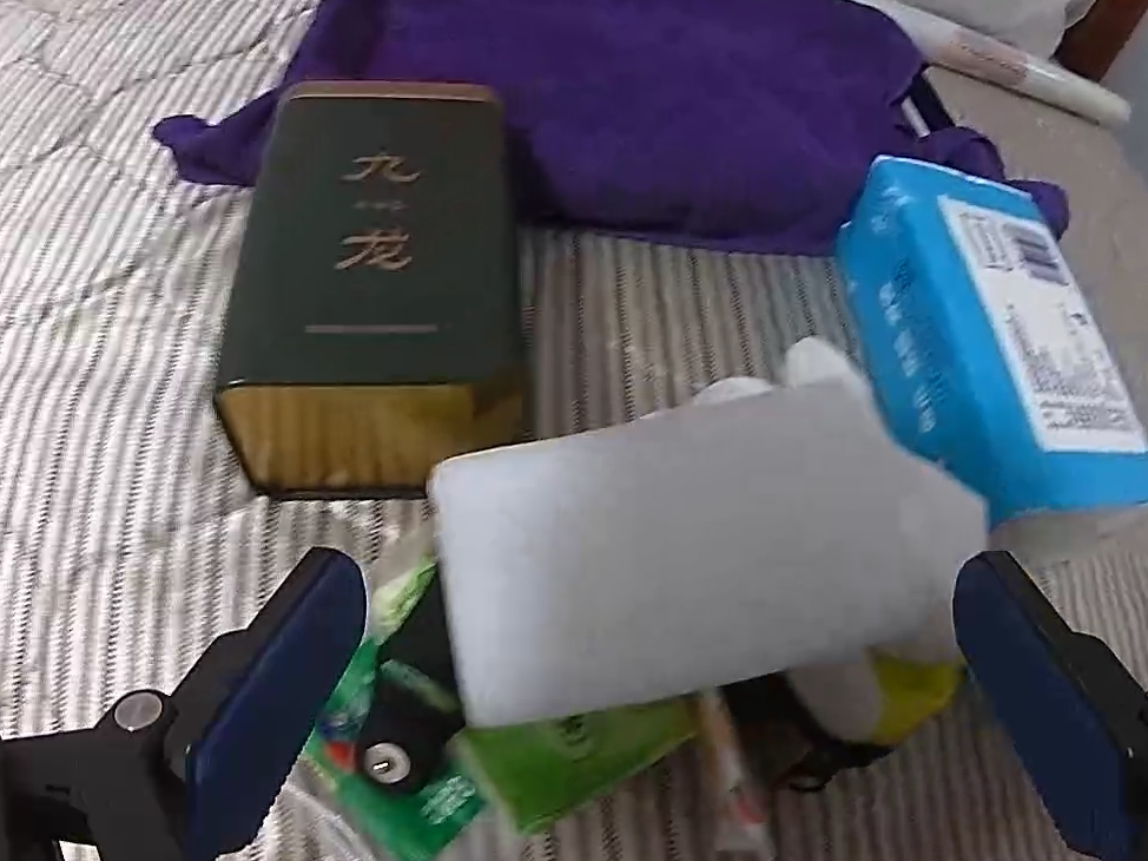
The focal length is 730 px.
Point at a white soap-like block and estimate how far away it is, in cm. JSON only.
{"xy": [675, 551], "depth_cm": 11.9}
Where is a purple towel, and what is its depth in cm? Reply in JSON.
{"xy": [675, 98], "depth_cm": 35.5}
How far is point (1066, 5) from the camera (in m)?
0.487
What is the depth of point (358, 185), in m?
0.186
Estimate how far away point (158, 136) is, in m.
0.226
